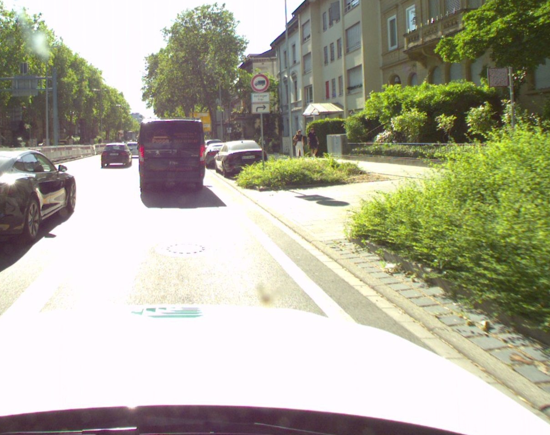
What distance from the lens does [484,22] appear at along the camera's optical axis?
1631 centimetres

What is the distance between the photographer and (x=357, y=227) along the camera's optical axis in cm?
655

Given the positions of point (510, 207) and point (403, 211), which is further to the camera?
point (403, 211)

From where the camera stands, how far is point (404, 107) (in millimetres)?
20857

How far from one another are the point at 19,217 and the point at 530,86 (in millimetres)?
19146

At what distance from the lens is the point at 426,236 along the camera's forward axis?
5.24 metres

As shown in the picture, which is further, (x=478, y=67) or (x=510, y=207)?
(x=478, y=67)

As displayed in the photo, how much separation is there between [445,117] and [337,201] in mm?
11234

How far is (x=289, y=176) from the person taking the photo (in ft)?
44.6

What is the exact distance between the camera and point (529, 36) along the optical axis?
48.2ft

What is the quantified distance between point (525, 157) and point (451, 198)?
0.83 m

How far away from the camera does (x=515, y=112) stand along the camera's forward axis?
52.4ft

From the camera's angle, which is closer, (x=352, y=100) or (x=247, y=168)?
(x=247, y=168)

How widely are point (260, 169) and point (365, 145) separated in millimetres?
9440

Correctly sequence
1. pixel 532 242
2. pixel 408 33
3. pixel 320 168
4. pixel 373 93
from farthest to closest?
1. pixel 373 93
2. pixel 408 33
3. pixel 320 168
4. pixel 532 242

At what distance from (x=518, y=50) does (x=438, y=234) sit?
42.1ft

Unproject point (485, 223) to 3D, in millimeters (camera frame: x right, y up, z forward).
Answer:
(1733, -1, 4475)

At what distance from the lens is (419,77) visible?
80.5 ft

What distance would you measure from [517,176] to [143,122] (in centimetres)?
946

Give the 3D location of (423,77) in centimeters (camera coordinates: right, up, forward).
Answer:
(729, 715, 2429)

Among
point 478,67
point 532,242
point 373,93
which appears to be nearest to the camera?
point 532,242

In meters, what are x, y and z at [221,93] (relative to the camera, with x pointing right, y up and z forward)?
(-6.76, 15.48, 55.02)

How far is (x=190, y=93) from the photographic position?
49.5 m
